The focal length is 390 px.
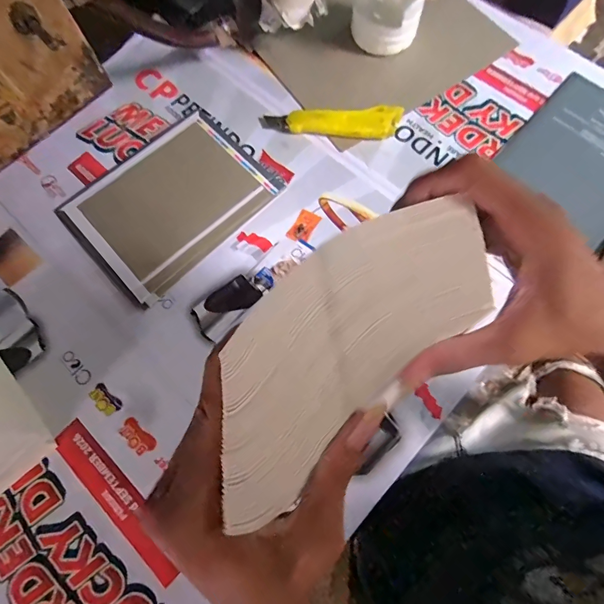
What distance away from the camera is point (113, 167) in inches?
18.92

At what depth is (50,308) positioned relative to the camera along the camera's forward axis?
423 mm

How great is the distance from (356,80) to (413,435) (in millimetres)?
474

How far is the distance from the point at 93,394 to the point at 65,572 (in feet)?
0.506

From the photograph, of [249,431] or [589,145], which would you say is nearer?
[249,431]

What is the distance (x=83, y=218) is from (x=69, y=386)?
19.2cm

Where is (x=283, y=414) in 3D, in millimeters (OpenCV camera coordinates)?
(-8, 49, 170)

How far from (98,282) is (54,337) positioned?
0.073m

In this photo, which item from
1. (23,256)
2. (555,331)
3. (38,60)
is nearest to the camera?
(555,331)

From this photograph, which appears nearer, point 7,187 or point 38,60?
point 38,60

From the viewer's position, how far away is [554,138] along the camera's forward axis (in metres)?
0.479

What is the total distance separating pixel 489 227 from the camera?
0.199 m

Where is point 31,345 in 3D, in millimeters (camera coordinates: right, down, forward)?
(-289, 46, 414)

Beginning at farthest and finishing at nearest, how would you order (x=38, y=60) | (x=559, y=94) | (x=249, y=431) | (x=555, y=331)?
1. (x=559, y=94)
2. (x=38, y=60)
3. (x=555, y=331)
4. (x=249, y=431)

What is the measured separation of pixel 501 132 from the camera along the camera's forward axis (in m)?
0.479

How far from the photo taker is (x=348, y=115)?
468 millimetres

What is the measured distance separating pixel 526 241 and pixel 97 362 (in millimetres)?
397

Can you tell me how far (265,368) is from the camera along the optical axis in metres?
0.176

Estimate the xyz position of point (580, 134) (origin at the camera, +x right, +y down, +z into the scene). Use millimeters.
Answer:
(339, -205, 473)

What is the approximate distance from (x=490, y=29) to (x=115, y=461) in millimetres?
699

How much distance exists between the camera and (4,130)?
0.250 m

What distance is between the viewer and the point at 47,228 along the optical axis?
45.4 centimetres

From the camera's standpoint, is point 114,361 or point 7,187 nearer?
point 114,361
